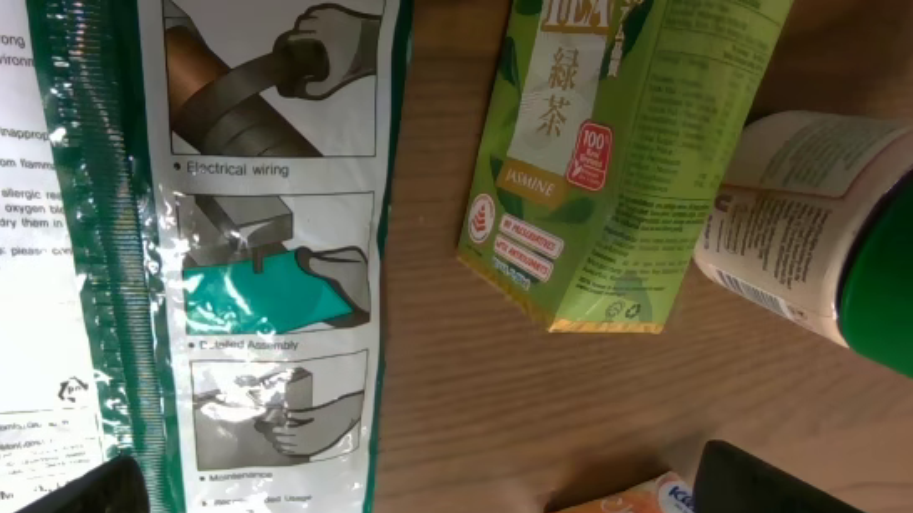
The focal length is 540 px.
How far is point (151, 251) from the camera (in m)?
0.134
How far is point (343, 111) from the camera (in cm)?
13.7
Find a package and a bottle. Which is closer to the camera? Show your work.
Package: at (627, 76), depth ≈ 11.6 cm
Bottle: at (825, 239), depth ≈ 14.8 cm
Depths: 11.6 < 14.8
Closer: package
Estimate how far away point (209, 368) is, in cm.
15.2
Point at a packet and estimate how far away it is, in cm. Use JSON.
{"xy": [223, 101], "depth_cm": 12.5}
